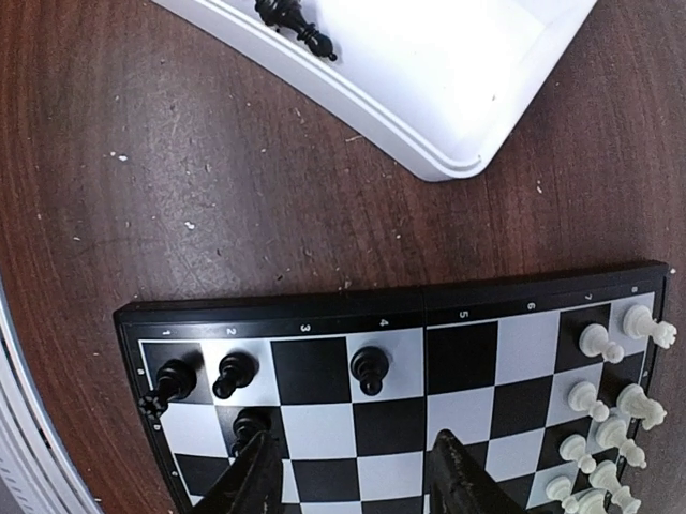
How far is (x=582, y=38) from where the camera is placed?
140 mm

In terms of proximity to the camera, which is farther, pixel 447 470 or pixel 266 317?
pixel 266 317

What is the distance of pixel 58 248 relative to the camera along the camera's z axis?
0.513 feet

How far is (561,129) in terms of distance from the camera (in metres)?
0.147

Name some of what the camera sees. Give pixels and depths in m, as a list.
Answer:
- tray [429,150]: 0.112 m
- board [429,354]: 0.146 m

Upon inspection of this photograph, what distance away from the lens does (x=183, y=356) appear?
14.6 centimetres

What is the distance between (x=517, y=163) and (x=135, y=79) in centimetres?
18.7

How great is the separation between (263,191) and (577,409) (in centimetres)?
18.3

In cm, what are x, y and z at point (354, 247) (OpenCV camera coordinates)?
(0.2, -0.3, 15.6)

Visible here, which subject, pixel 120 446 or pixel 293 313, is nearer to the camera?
pixel 293 313

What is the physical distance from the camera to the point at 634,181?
0.150 metres

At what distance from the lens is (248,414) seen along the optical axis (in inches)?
5.84

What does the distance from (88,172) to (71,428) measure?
0.552ft

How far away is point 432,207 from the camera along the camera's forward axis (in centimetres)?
15.3

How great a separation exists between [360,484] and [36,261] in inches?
8.55

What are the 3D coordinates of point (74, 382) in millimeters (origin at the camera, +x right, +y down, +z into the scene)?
(-167, 78, 168)

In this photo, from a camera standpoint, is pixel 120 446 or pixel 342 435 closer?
pixel 342 435

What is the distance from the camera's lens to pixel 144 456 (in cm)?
17.5
